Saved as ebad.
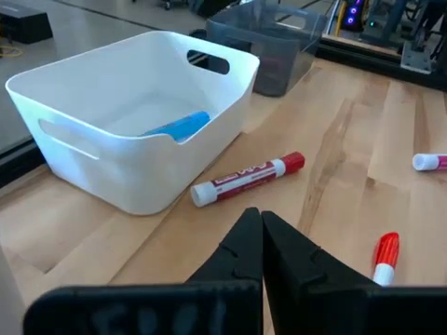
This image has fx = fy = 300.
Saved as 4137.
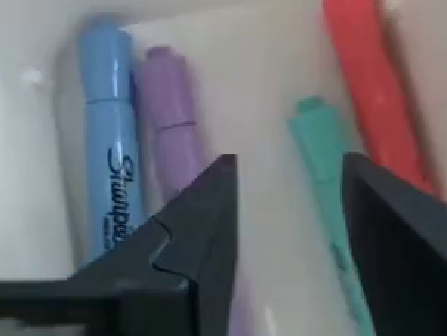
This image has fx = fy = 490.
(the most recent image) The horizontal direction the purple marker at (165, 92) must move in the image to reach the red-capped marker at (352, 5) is right.
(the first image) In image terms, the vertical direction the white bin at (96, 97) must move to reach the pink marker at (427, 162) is down.
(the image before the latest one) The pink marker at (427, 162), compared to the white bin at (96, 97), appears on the right side in the image.
